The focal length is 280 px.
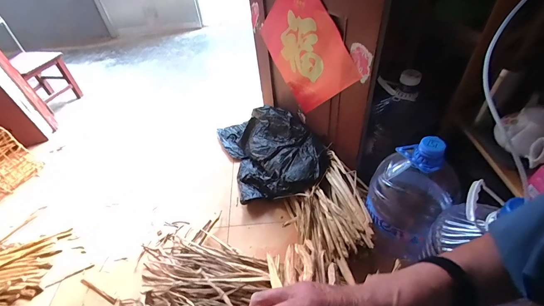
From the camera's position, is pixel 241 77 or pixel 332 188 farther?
pixel 241 77

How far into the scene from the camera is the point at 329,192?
995mm

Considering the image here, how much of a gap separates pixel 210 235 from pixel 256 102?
0.714 m

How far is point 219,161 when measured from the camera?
1321mm

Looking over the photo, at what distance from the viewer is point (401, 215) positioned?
0.776m

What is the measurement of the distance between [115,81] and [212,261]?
1.650 metres

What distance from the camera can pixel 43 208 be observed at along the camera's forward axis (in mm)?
1210

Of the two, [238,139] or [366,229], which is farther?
[238,139]

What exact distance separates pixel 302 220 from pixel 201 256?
0.372 metres

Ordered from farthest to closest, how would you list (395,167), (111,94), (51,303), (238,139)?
(111,94) → (238,139) → (51,303) → (395,167)

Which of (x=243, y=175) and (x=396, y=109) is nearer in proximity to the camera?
(x=396, y=109)

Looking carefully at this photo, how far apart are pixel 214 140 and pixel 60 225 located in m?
0.735

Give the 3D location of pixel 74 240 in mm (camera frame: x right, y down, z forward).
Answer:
(-771, 342, 1083)

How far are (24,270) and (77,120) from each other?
0.989m

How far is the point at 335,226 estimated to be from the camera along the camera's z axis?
915 mm

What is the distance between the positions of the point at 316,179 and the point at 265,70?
0.580 m

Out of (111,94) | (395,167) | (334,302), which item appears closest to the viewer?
(334,302)

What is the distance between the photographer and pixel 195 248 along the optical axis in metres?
0.973

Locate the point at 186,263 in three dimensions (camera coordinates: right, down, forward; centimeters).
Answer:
(-28.9, 37.2, 93.2)

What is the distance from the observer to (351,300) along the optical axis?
28.9 cm

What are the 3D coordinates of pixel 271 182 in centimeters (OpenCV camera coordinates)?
(-0.2, 11.7, 109.0)

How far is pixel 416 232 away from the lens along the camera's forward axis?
0.780 metres

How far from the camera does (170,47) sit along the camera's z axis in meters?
2.337
